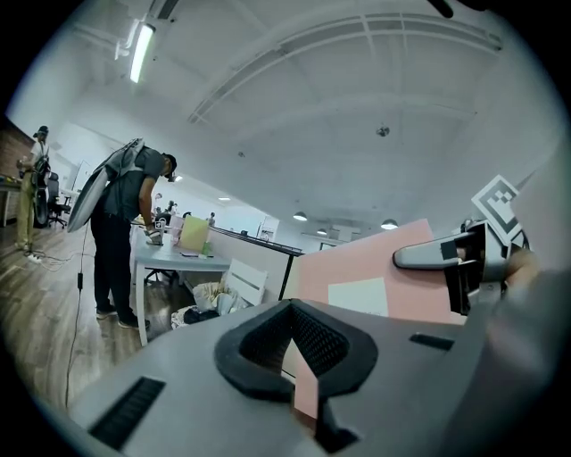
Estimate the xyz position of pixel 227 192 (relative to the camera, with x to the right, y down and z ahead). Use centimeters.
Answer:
(-182.8, -119.5, 388.8)

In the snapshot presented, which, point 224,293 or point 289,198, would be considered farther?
point 289,198

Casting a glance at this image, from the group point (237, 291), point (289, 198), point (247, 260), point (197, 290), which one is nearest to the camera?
point (197, 290)

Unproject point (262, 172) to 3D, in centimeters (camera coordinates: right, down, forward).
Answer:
(-86.0, -205.6, 449.4)

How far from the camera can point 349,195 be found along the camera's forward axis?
14.140 ft

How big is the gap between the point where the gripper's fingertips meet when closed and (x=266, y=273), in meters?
0.75

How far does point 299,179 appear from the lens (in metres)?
4.40

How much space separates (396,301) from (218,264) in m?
1.16

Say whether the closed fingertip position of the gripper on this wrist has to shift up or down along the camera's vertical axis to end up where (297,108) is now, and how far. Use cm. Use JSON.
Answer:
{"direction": "up", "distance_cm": 239.1}

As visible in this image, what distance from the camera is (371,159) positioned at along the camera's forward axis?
266.0 cm

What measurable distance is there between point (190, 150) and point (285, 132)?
241.8 cm

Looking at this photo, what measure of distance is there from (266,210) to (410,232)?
5285 millimetres

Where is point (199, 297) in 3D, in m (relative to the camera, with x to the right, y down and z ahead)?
(-0.534, 0.407, 0.689)

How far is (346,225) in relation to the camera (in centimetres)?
621.9

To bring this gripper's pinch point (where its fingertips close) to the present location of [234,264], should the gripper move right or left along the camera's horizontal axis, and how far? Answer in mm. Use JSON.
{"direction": "left", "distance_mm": 410}

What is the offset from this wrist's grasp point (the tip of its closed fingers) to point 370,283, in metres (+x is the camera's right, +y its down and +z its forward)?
(0.110, 0.021, 0.056)

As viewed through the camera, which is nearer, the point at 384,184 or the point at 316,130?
the point at 316,130

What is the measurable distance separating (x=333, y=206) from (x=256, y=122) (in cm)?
412.3

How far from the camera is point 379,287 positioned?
15.5cm

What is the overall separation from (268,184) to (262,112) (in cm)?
267.2

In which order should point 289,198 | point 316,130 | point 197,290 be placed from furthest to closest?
point 289,198, point 316,130, point 197,290

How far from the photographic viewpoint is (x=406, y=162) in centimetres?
227.5

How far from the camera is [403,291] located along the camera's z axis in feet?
0.43

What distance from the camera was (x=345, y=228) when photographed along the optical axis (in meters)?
6.17

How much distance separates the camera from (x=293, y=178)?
4.37 m

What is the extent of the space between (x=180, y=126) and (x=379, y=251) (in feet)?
14.13

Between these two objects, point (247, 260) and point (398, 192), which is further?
point (398, 192)
